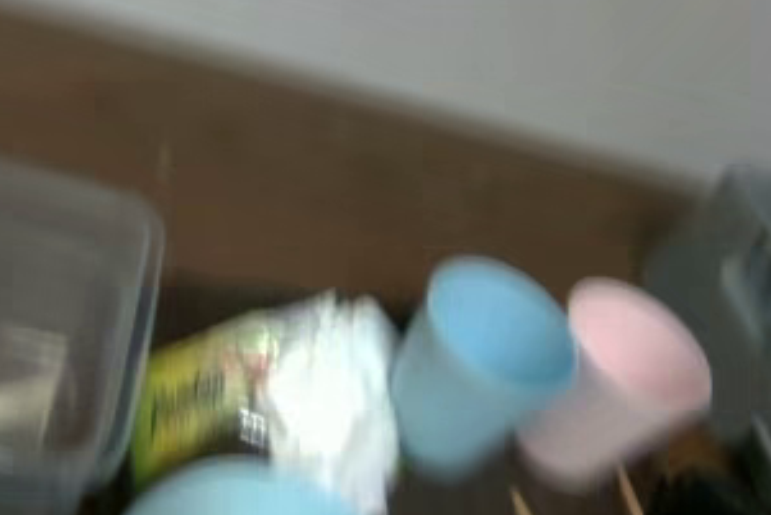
camera range to the light-blue cup near (490, 347)	0.413 m
camera range to the pink cup near (636, 398)	0.376 m
the light-blue cup near (490, 347) width, estimated	0.093 m
